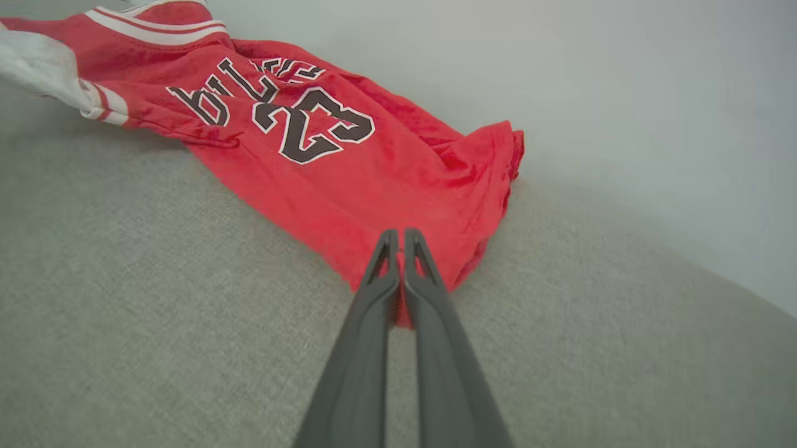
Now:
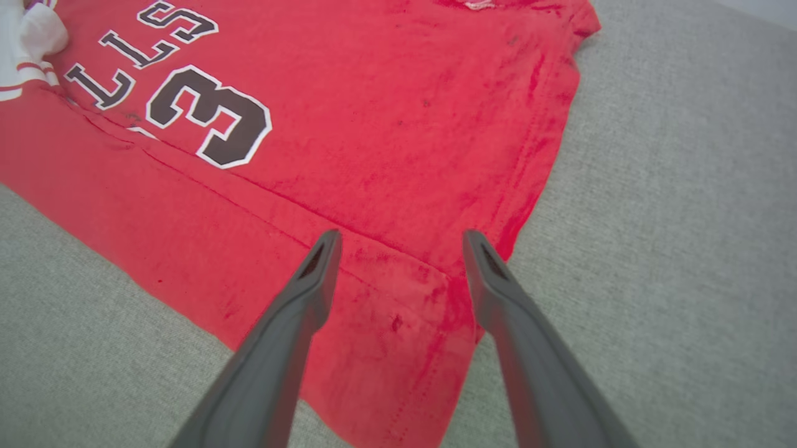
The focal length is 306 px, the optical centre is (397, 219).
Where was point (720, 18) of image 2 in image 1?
[622, 275]
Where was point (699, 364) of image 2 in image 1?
out of view
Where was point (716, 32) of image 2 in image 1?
[618, 295]
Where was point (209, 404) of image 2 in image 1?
on the gripper
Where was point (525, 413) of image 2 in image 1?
on the gripper
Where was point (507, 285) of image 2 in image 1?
on the gripper
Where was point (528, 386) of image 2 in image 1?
on the gripper
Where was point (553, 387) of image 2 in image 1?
on the gripper
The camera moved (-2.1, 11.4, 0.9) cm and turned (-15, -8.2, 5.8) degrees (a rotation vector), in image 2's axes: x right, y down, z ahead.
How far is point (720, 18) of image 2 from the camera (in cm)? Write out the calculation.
In image 1: (622, 275)
Lens distortion: too large to triangulate
Estimated depth ≈ 21.0 cm
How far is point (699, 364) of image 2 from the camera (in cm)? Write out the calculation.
In image 1: out of view, so can't triangulate
Estimated depth ≈ 13.0 cm
